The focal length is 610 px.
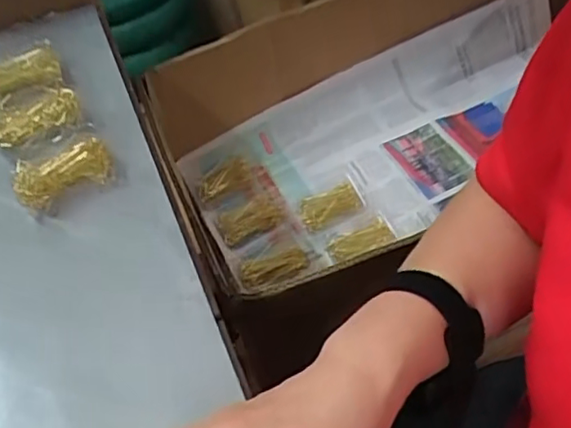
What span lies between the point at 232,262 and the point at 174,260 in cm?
27.9

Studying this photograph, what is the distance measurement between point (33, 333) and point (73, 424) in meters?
0.07

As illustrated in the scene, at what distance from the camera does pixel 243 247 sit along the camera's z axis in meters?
0.71

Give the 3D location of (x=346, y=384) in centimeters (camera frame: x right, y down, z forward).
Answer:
(3.0, 8.3, 29.7)

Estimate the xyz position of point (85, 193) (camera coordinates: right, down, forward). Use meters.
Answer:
(-0.148, -0.015, 0.465)

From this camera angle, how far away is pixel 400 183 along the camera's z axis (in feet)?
2.38

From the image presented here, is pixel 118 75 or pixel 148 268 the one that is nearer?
pixel 148 268

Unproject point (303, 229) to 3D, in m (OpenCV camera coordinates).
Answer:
(0.021, 0.018, 0.716)

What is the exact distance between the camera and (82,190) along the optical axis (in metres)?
0.46

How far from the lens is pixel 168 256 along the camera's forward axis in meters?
0.43

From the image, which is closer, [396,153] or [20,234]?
[20,234]

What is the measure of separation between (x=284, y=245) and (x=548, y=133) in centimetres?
40.8

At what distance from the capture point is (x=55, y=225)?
0.46 meters

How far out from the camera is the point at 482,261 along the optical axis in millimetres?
375

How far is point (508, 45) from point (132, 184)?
0.59 meters

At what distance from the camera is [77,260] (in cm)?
44.0

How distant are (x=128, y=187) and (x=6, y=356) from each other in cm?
14.9

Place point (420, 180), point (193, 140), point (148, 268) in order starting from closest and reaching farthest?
point (148, 268) → point (420, 180) → point (193, 140)

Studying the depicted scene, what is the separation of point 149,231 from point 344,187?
12.50 inches

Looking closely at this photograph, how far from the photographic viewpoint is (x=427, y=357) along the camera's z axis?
1.074 feet

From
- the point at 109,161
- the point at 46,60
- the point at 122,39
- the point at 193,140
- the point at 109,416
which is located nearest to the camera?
the point at 109,416

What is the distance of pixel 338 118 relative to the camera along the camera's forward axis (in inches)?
30.66

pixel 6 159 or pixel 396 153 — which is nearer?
pixel 6 159
